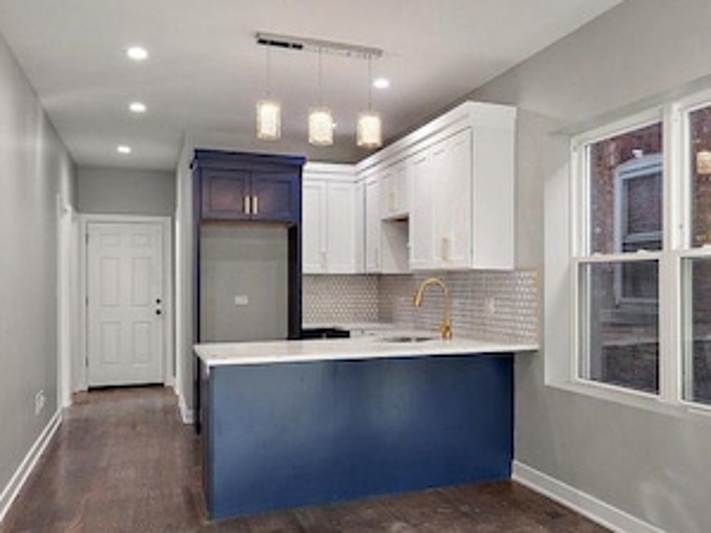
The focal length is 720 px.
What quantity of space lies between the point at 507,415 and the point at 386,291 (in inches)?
114

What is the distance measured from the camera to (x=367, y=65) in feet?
15.5

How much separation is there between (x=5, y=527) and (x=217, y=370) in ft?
4.36

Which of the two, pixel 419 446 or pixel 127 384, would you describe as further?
pixel 127 384

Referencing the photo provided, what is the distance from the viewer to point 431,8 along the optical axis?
3.65 m

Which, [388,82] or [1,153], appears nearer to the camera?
[1,153]

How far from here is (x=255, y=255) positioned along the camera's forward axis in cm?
767

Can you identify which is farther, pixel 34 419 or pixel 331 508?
pixel 34 419

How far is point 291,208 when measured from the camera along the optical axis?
666cm

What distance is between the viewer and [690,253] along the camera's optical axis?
3.15 m

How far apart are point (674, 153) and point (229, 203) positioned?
4.12 m

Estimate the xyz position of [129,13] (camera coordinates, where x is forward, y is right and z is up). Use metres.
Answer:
(3.92, -1.13, 1.30)

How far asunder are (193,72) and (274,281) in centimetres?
310

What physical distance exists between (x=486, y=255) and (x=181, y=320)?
4027mm

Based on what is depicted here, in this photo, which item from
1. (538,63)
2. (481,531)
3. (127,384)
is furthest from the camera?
(127,384)

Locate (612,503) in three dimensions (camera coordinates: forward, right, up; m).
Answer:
(3.53, 1.33, -1.22)

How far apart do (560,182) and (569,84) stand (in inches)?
22.5

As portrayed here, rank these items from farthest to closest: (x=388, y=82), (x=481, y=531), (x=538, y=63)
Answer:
(x=388, y=82) → (x=538, y=63) → (x=481, y=531)

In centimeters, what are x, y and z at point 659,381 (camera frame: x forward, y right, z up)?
(337, 152, -57)

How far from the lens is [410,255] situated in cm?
568

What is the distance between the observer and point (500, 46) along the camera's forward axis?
4191 millimetres

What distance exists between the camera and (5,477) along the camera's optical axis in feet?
14.5

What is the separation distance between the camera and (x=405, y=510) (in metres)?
4.01
